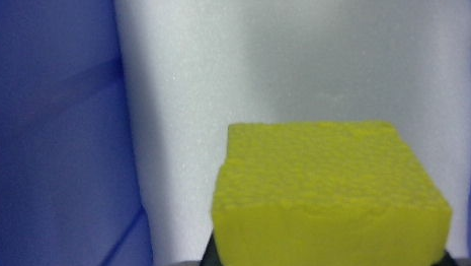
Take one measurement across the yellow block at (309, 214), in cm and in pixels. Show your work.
Actual size ≈ 5.8 cm
Edge pixels: (213, 214), (451, 214)
Size in pixels = 451 - 213 = 238 px
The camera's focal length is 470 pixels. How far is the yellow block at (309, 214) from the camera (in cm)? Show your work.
Distance = focal length × actual size / size in pixels = 470 × 5.8 / 238 = 11.5 cm
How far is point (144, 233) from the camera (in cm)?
24.6
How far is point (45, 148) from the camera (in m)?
0.17
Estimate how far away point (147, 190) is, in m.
0.24
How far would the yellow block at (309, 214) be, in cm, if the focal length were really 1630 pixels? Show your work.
Distance = focal length × actual size / size in pixels = 1630 × 5.8 / 238 = 39.7 cm
